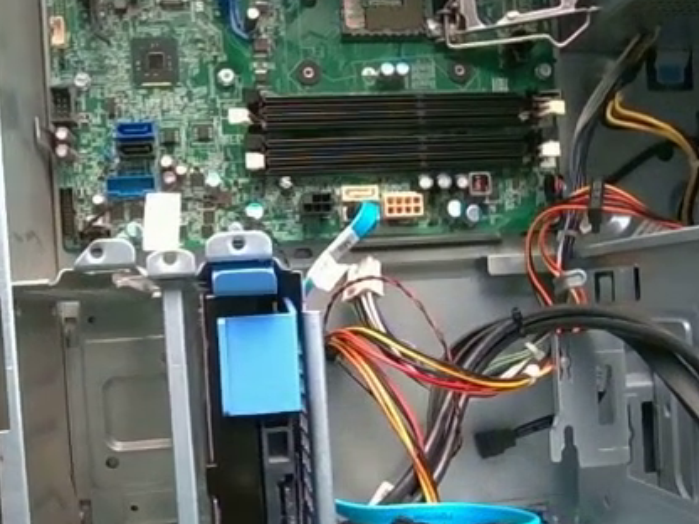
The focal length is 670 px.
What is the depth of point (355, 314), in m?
0.319
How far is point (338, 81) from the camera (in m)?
0.316
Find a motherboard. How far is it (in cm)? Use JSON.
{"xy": [247, 57], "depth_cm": 31.1}
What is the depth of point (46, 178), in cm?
28.7
